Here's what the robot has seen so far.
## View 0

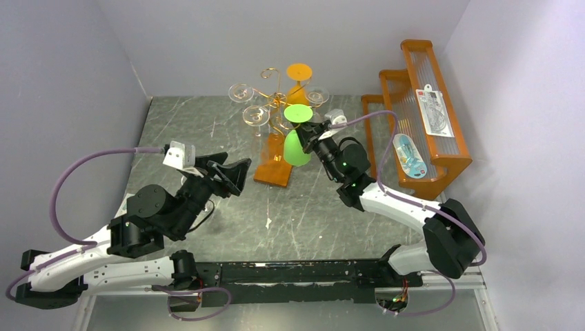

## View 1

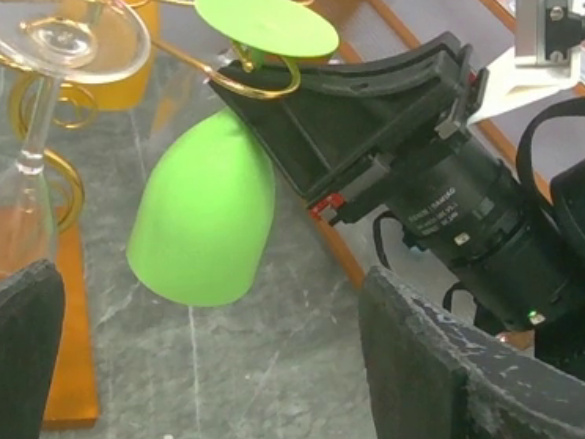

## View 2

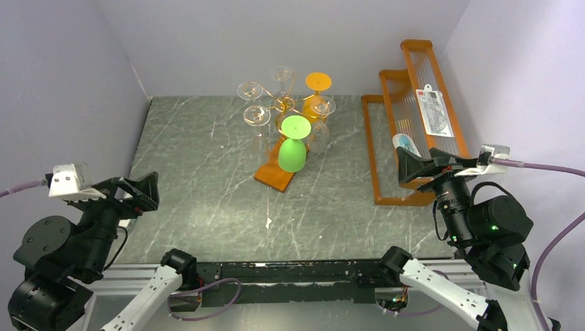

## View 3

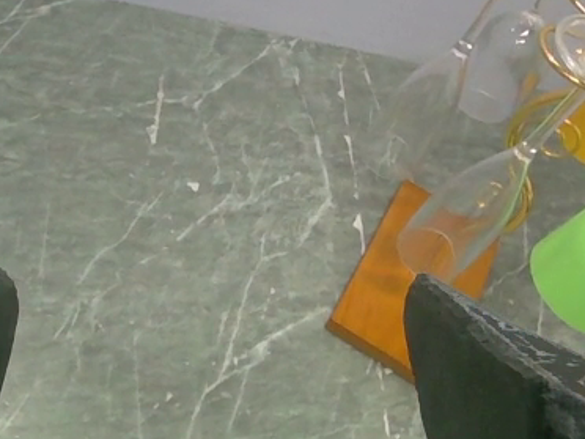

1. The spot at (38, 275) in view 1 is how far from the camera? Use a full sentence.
Looking through the camera, the spot at (38, 275) in view 1 is about 13.0 centimetres away.
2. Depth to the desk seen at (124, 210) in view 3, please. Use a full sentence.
The desk seen at (124, 210) in view 3 lies at roughly 64.0 centimetres from the camera.
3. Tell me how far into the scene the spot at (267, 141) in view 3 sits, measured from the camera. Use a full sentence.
The spot at (267, 141) in view 3 sits 75.2 centimetres from the camera.
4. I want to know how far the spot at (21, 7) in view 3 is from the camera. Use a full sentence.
The distance from the camera to the spot at (21, 7) in view 3 comes out to 75.3 centimetres.
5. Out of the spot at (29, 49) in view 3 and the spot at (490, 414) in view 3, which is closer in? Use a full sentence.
Out of the spot at (29, 49) in view 3 and the spot at (490, 414) in view 3, closest to the camera is the spot at (490, 414) in view 3.
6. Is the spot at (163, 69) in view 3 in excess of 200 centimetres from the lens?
No
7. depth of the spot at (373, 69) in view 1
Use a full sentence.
Measured from the camera, the spot at (373, 69) in view 1 is 33.9 centimetres away.
